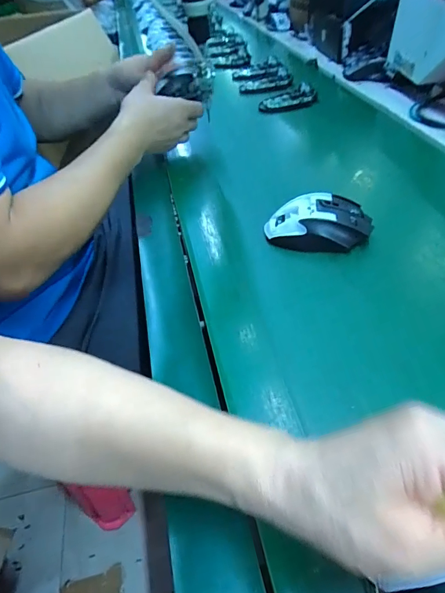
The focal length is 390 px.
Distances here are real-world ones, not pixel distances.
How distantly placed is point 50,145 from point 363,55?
2.310ft

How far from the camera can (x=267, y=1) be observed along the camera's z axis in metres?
1.419

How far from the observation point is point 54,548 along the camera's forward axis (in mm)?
965

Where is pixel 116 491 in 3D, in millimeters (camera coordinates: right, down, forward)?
(-270, 497, 1000)

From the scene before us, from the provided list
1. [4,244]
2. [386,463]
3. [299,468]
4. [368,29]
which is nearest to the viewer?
[386,463]

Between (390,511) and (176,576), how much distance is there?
0.137m

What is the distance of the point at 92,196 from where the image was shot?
1.542ft

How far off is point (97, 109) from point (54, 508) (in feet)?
3.172

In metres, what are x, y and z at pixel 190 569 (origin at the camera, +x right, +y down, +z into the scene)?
(-0.018, 0.158, 0.228)

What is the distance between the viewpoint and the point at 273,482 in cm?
18.5

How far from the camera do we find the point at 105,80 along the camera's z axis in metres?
0.626

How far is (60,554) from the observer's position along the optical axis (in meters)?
0.956

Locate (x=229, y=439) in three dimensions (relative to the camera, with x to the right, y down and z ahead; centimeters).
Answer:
(0.3, 7.4, 20.3)

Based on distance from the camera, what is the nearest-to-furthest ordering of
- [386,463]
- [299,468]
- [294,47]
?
[386,463]
[299,468]
[294,47]

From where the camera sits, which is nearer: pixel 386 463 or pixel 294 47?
pixel 386 463

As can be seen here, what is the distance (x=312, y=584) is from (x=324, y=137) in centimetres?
88.0

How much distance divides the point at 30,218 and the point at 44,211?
17 millimetres

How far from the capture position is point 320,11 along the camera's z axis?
0.965m

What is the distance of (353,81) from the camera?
33.22 inches

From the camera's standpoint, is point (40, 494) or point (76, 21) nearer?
point (40, 494)

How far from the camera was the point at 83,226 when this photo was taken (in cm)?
47.2

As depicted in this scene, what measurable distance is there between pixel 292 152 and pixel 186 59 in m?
0.424

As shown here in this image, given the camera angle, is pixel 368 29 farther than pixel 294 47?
No
